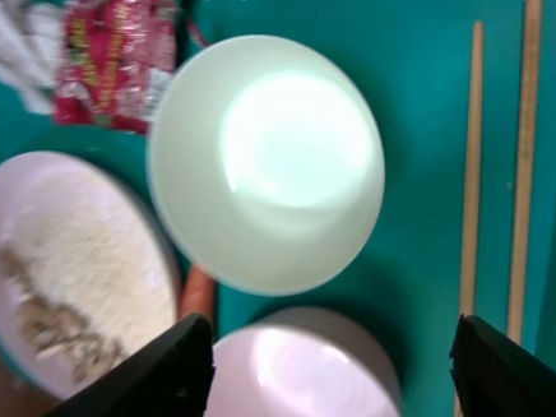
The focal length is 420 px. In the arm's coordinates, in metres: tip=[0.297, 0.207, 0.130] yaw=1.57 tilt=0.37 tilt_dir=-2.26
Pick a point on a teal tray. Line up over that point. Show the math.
Teal tray: pixel (351, 8)
Spot straight below the gripper: (406, 205)
Error right in the picture ≈ -0.031 m
Error up in the picture ≈ 0.101 m
Picture right, in the arm's axes = (cos(yaw), sin(yaw)) = (cos(1.57), sin(1.57)) = (0.001, 1.000)
Picture up, in the arm's axes = (-sin(yaw), cos(yaw)) = (-1.000, 0.001)
Move = error right × picture right + error up × picture up = -0.031 × (0.001, 1.000) + 0.101 × (-1.000, 0.001) = (-0.101, -0.031) m
Target = tip + move = (0.297, 0.207) + (-0.101, -0.031) = (0.196, 0.176) m
Distance to move = √((-0.101)² + (-0.031)²) = 0.106 m
Lined up to begin with (within 0.02 m)? 0.106 ≥ 0.02, so no
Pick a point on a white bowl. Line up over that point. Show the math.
White bowl: pixel (265, 153)
Spot straight below the gripper: (406, 205)
Error right in the picture ≈ -0.077 m
Error up in the picture ≈ 0.026 m
Picture right, in the arm's axes = (cos(yaw), sin(yaw)) = (cos(1.57), sin(1.57)) = (0.001, 1.000)
Picture up, in the arm's axes = (-sin(yaw), cos(yaw)) = (-1.000, 0.001)
Move = error right × picture right + error up × picture up = -0.077 × (0.001, 1.000) + 0.026 × (-1.000, 0.001) = (-0.026, -0.077) m
Target = tip + move = (0.297, 0.207) + (-0.026, -0.077) = (0.271, 0.130) m
Distance to move = √((-0.026)² + (-0.077)²) = 0.081 m
Lined up to begin with (within 0.02 m)? 0.081 ≥ 0.02, so no
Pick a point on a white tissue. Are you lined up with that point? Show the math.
White tissue: pixel (8, 28)
Spot straight below the gripper: (406, 205)
Error right in the picture ≈ -0.225 m
Error up in the picture ≈ 0.095 m
Picture right, in the arm's axes = (cos(yaw), sin(yaw)) = (cos(1.57), sin(1.57)) = (0.001, 1.000)
Picture up, in the arm's axes = (-sin(yaw), cos(yaw)) = (-1.000, 0.001)
Move = error right × picture right + error up × picture up = -0.225 × (0.001, 1.000) + 0.095 × (-1.000, 0.001) = (-0.095, -0.225) m
Target = tip + move = (0.297, 0.207) + (-0.095, -0.225) = (0.202, -0.018) m
Distance to move = √((-0.095)² + (-0.225)²) = 0.244 m
Lined up (within 0.02 m)? 0.244 ≥ 0.02, so no
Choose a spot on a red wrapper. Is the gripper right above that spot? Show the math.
Red wrapper: pixel (119, 61)
Spot straight below the gripper: (406, 205)
Error right in the picture ≈ -0.164 m
Error up in the picture ≈ 0.077 m
Picture right, in the arm's axes = (cos(yaw), sin(yaw)) = (cos(1.57), sin(1.57)) = (0.001, 1.000)
Picture up, in the arm's axes = (-sin(yaw), cos(yaw)) = (-1.000, 0.001)
Move = error right × picture right + error up × picture up = -0.164 × (0.001, 1.000) + 0.077 × (-1.000, 0.001) = (-0.077, -0.164) m
Target = tip + move = (0.297, 0.207) + (-0.077, -0.164) = (0.220, 0.043) m
Distance to move = √((-0.077)² + (-0.164)²) = 0.181 m
Lined up (within 0.02 m)? 0.181 ≥ 0.02, so no
